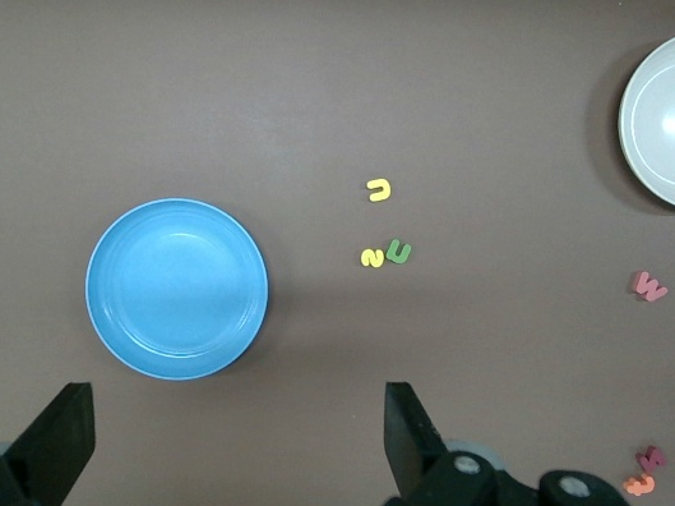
(1) Planning a pinch grasp on the blue plate: how wide is it?
A. 7.3 centimeters
B. 20.0 centimeters
C. 33.1 centimeters
D. 12.1 centimeters
Solution: B. 20.0 centimeters
(2) the depth at the blue plate?
A. 55.6 centimeters
B. 98.1 centimeters
Solution: A. 55.6 centimeters
